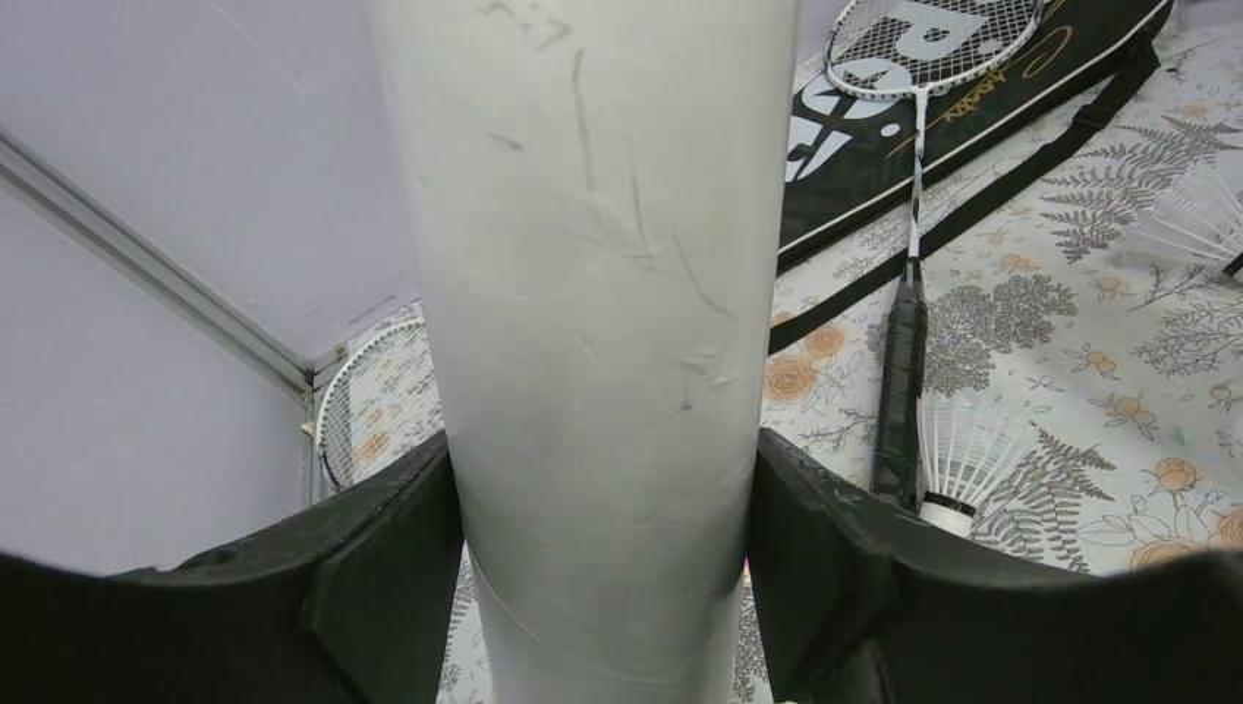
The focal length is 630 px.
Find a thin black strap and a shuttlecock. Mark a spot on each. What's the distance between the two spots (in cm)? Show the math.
Thin black strap: at (1094, 116), depth ≈ 48.2 cm
Shuttlecock: at (1189, 226), depth ≈ 36.9 cm
Difference across the image ≈ 11.3 cm
Depth difference = 48.2 - 36.9 = 11.3 cm
Total distance = sqrt(difference across the image^2 + depth difference^2) = sqrt(11.3^2 + 11.3^2) = 16.0 cm
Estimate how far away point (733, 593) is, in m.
0.128
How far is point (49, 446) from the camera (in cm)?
44.3
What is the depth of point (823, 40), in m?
0.706
